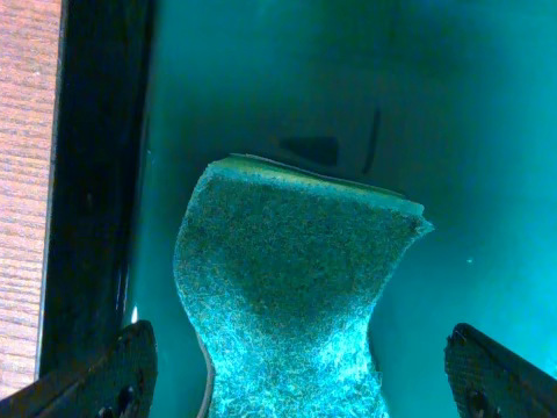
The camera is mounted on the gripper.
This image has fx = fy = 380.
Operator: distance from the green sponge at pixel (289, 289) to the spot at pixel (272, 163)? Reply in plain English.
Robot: approx 4.4 cm
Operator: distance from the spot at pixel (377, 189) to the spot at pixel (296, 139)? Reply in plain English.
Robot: approx 3.3 cm
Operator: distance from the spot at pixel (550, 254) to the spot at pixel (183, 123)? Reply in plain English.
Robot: approx 13.6 cm
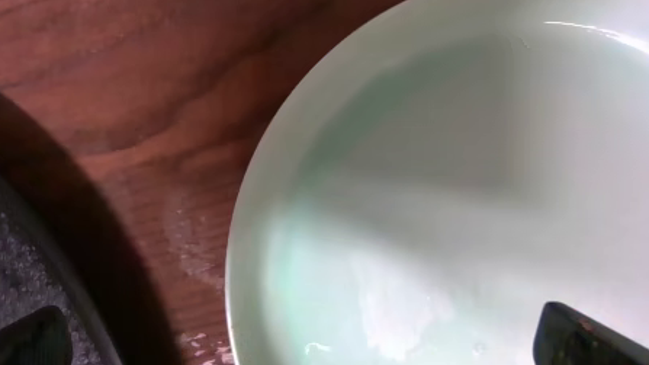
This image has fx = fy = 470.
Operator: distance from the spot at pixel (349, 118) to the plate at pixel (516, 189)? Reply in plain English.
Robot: approx 6.1 cm
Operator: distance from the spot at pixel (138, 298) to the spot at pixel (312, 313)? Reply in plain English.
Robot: approx 6.5 cm
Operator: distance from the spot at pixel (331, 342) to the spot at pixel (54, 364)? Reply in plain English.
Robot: approx 9.4 cm
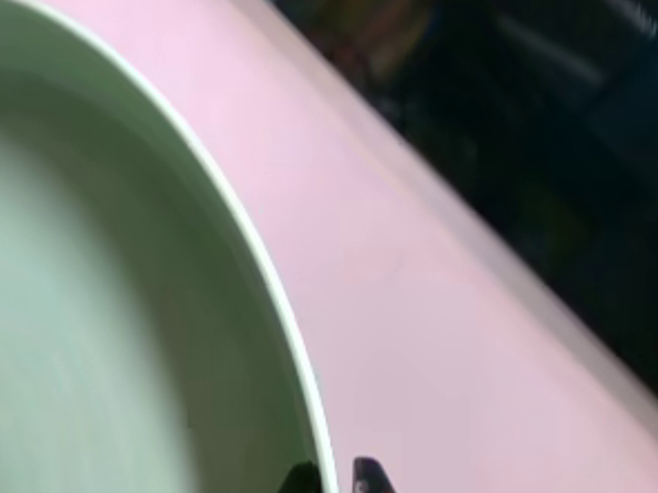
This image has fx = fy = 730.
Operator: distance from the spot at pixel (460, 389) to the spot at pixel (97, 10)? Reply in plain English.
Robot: approx 36.7 cm
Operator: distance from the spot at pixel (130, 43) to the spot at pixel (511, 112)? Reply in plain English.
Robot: approx 32.1 cm
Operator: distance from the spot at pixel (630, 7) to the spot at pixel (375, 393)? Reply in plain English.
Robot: approx 39.9 cm
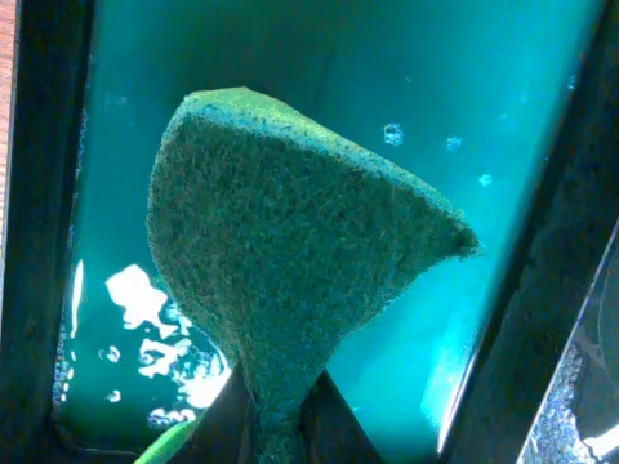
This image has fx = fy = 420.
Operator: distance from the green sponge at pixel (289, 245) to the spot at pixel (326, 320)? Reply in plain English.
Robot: approx 1.6 cm
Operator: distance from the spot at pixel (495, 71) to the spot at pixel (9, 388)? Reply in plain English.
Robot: approx 20.2 cm
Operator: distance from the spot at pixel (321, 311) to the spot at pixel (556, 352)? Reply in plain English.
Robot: approx 12.1 cm
